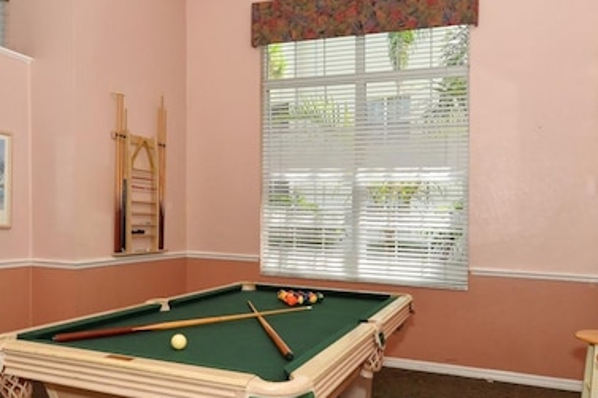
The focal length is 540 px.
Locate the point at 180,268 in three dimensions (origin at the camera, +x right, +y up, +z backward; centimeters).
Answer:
(-109, -64, -479)

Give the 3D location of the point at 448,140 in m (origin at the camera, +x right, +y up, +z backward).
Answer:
(1.12, 0.44, -4.27)

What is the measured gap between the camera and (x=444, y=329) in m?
4.20

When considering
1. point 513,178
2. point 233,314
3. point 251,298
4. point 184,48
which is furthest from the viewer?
point 184,48

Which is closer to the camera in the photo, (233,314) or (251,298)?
(233,314)

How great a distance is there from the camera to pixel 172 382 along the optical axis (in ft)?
4.70

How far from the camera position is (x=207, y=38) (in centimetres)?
492

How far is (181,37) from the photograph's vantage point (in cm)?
491

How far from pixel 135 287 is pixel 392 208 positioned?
213 centimetres

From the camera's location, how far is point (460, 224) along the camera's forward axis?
13.8ft

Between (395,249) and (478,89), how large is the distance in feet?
4.41

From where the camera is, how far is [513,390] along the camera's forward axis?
383cm

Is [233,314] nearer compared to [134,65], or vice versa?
[233,314]

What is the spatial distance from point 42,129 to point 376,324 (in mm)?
2760

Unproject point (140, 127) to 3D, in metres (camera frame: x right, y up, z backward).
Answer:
(-1.27, 0.57, -4.27)

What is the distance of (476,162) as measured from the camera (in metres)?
4.21

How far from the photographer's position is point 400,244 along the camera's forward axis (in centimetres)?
433

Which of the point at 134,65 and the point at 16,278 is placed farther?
the point at 134,65

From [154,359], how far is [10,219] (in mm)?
2479

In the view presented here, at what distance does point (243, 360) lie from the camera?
5.58 ft

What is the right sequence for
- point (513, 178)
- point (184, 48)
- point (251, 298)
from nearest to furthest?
1. point (251, 298)
2. point (513, 178)
3. point (184, 48)

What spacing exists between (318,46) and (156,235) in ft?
6.80

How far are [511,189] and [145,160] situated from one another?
9.26ft
